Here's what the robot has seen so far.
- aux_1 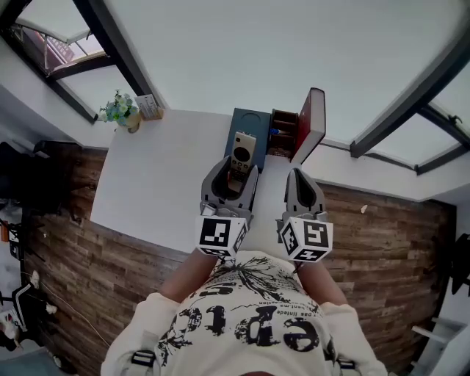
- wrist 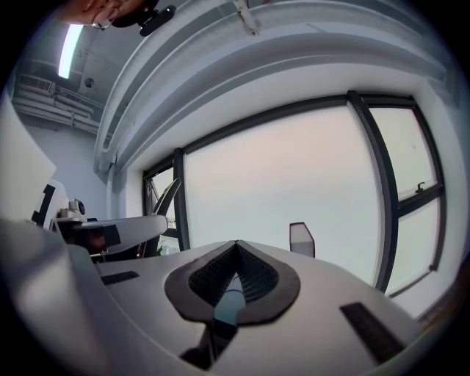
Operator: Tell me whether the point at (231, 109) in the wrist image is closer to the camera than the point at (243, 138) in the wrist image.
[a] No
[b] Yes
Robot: b
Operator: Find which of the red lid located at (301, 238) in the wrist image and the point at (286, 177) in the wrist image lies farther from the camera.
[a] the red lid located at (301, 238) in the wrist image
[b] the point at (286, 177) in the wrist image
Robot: b
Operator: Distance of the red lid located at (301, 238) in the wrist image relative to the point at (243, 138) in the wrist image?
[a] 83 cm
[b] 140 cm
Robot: a
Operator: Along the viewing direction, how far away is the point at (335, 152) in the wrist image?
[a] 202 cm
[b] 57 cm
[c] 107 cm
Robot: b
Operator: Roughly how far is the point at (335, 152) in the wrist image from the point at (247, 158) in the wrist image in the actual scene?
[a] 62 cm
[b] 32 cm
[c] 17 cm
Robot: a
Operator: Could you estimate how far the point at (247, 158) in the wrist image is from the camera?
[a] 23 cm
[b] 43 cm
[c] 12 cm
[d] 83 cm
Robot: d
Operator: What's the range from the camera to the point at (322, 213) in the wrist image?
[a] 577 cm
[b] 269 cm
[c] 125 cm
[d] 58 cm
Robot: d
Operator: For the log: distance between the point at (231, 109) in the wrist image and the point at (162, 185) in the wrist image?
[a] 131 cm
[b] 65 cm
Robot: a
